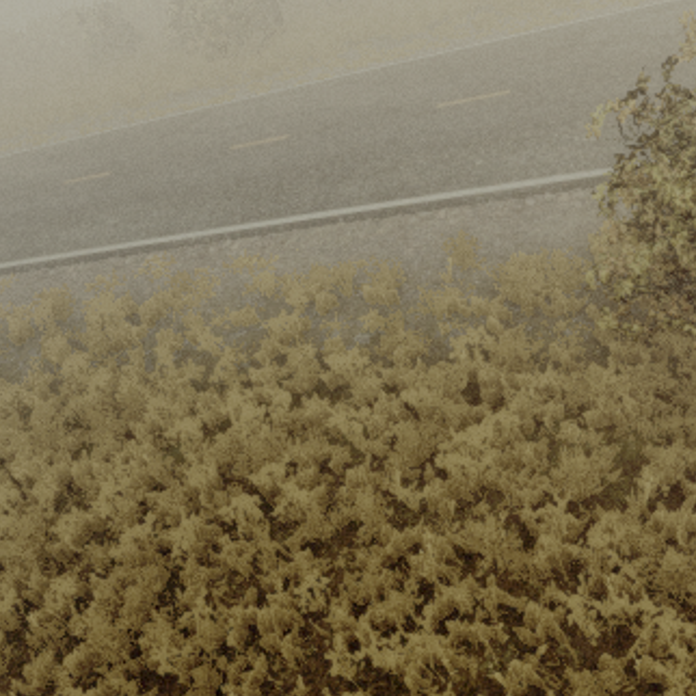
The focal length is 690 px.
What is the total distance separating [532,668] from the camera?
6781mm

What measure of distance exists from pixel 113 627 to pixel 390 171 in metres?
9.50

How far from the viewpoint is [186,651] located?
7306 mm

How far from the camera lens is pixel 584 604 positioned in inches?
283

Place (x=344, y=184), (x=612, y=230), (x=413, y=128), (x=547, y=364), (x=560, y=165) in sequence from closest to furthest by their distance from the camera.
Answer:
(x=612, y=230) < (x=547, y=364) < (x=560, y=165) < (x=344, y=184) < (x=413, y=128)

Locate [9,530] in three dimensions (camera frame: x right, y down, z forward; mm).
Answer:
(-4549, 2427, 9004)

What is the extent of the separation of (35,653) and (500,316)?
7264mm

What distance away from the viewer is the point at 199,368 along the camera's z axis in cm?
1058

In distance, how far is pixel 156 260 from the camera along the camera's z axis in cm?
1357

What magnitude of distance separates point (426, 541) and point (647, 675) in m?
2.16

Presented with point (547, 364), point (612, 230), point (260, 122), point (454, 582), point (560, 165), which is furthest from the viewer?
point (260, 122)

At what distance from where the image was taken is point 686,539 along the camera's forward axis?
7.25 meters

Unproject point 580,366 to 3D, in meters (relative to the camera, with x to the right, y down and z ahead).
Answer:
(2.85, 0.17, 9.27)

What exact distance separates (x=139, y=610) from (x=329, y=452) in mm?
2908

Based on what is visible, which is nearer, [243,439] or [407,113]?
[243,439]

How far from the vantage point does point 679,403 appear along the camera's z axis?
8.52 meters

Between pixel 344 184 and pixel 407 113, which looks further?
pixel 407 113

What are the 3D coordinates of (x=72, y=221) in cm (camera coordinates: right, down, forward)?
(-663, -306, 1565)

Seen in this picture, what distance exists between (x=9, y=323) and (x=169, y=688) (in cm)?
835

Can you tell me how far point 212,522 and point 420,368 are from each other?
11.1 ft

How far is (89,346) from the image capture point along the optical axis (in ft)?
38.3

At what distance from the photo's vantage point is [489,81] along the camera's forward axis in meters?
15.4

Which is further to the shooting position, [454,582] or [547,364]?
[547,364]
